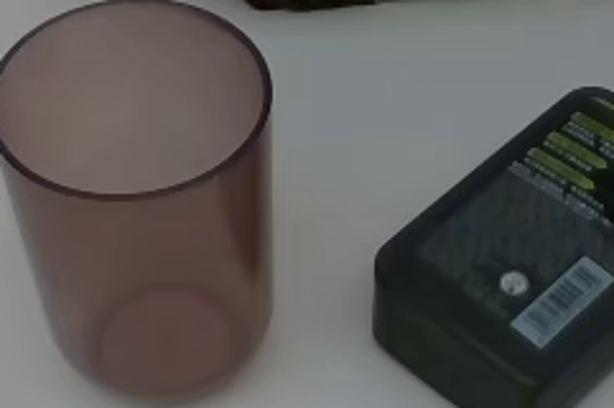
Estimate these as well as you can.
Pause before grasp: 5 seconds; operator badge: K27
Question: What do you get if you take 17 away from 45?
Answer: Taking 17 away from 45 leaves 28.

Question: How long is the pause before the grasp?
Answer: The pause before the grasp is 5 seconds.

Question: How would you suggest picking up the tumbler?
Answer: Grip it gently around its sides, without squeezing hard, and keep it upright.

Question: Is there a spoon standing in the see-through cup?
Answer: No, the cup looks empty.

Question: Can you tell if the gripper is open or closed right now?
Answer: No, the gripper isn't visible in this photo, so I can't tell whether it's open or closed.

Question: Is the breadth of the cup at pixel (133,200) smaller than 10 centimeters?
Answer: Yes.

